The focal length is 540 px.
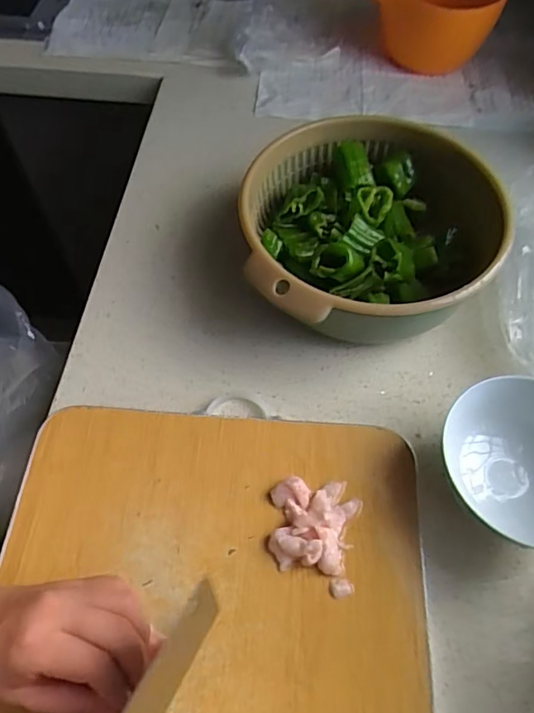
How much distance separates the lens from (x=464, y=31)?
67.5 cm

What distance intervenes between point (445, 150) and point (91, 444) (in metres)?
0.42

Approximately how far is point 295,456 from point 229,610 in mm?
118

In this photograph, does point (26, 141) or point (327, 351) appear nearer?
point (327, 351)

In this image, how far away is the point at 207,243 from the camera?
0.55m

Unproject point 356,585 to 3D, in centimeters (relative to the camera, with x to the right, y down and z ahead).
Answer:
(6.3, 16.0, 37.8)

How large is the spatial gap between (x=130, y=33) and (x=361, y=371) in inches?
24.73

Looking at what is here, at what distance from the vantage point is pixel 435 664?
362 mm

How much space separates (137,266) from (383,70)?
43.9 centimetres

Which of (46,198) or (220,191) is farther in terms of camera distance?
(46,198)

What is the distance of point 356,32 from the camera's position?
75.9cm

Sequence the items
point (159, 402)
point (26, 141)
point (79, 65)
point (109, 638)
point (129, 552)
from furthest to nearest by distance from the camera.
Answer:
1. point (26, 141)
2. point (79, 65)
3. point (159, 402)
4. point (129, 552)
5. point (109, 638)

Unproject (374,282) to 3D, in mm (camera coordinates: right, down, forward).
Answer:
(96, -66, 483)

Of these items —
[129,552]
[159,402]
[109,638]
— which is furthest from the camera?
[159,402]

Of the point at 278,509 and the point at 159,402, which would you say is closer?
the point at 278,509

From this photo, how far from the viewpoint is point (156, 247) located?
21.70 inches

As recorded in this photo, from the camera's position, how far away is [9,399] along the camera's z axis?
413 millimetres

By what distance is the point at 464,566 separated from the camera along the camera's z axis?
0.40 metres

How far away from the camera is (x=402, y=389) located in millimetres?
473

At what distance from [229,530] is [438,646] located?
0.533ft

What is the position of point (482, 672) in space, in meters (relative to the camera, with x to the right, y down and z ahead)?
(0.144, 0.211, 0.361)

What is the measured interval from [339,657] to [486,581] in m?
0.12

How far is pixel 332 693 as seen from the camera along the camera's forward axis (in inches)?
13.51
